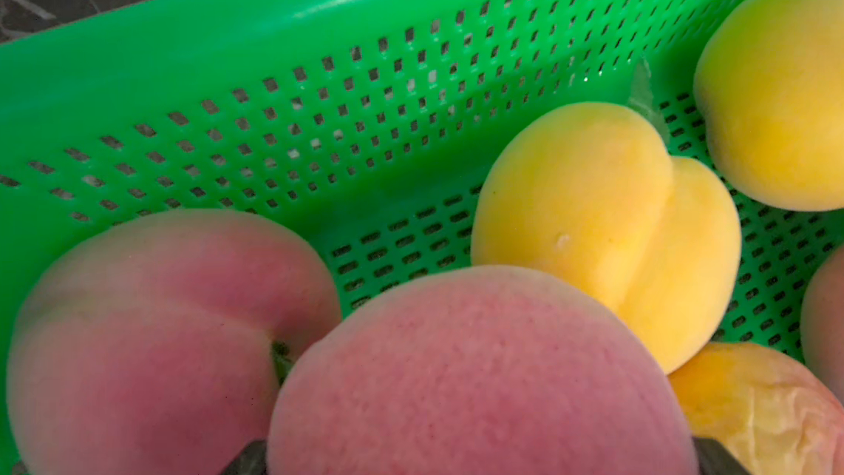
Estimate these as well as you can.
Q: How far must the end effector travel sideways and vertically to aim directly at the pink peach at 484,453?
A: Right by 0.000 m, then up by 0.024 m.
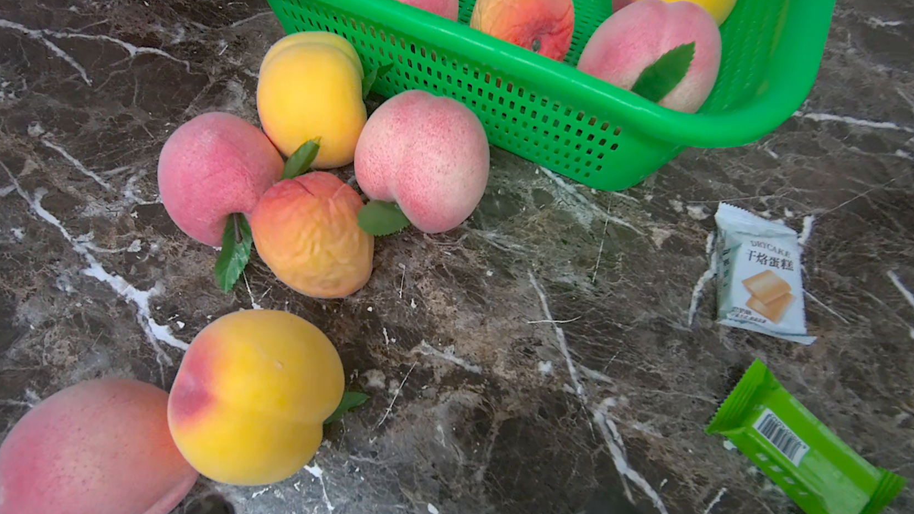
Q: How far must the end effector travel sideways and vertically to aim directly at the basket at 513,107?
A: Right by 0.062 m, then up by 0.084 m.
